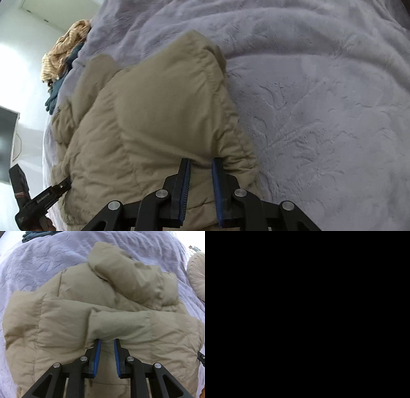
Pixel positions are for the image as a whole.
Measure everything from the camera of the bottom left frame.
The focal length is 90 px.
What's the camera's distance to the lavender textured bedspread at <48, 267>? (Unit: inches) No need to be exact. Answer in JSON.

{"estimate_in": 6}

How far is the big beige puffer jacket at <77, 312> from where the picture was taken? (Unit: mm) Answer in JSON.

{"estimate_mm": 110}

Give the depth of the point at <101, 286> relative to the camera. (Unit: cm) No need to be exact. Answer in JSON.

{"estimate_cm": 13}

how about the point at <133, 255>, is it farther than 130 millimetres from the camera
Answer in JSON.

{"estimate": true}

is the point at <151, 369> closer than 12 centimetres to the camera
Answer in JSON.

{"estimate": true}

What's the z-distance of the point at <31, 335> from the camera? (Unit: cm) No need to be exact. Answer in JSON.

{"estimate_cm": 9}

